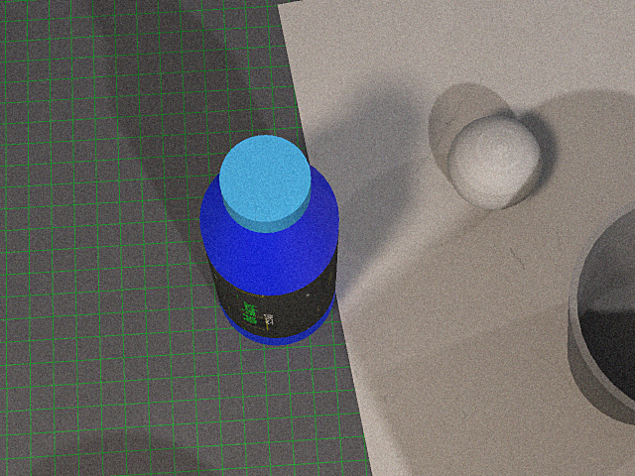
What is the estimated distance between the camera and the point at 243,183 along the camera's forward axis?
47.2 cm

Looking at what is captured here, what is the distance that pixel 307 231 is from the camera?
0.495 metres

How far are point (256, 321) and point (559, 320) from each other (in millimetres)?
133

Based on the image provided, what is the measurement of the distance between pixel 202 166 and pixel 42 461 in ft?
0.470

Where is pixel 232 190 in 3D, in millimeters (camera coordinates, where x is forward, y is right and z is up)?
(471, -28, 15)

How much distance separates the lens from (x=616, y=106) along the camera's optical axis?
63.7cm

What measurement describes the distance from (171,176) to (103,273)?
5.2 centimetres

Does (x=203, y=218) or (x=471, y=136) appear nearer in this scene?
(x=203, y=218)

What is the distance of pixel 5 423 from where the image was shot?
1.963ft

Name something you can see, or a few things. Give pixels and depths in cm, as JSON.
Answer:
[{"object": "ball", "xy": [494, 163], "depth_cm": 58.9}]

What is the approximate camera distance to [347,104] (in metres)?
0.637

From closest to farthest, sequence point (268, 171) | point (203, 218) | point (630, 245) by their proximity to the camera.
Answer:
1. point (268, 171)
2. point (203, 218)
3. point (630, 245)

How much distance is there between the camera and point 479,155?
591 millimetres

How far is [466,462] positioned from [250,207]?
0.594ft

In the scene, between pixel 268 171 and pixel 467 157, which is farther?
pixel 467 157

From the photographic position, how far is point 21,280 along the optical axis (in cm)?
61.5

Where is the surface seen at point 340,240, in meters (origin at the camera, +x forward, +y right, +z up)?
(0.620, 0.010, -0.001)

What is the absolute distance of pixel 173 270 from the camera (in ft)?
2.024
